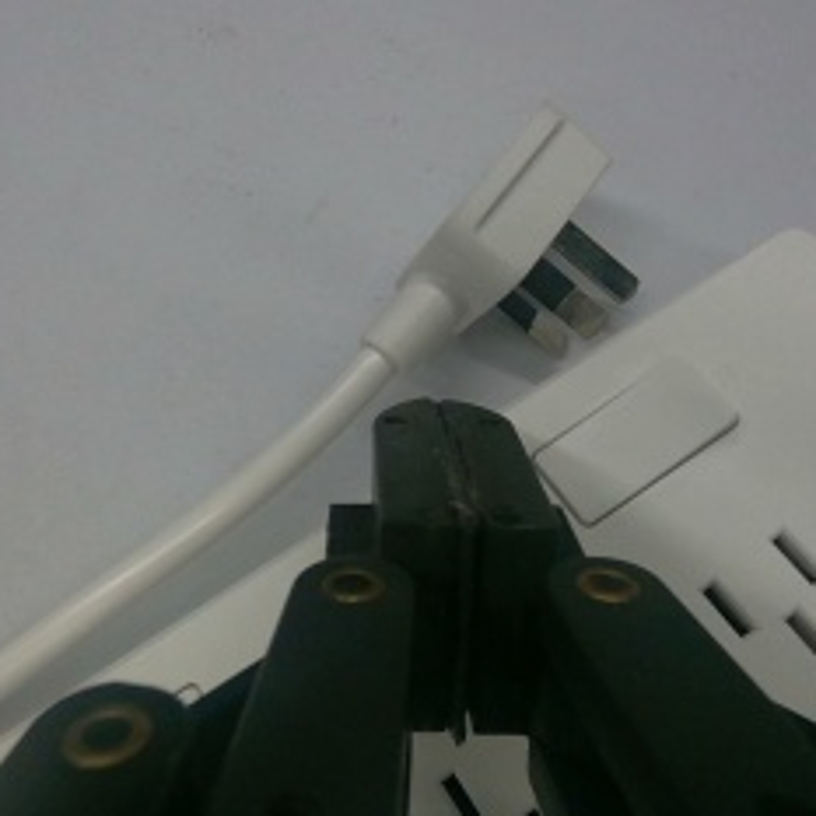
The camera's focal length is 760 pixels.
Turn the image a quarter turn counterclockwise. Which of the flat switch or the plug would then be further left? the plug
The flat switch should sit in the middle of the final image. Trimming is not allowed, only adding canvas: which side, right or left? right
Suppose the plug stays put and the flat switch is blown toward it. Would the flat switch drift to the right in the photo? no
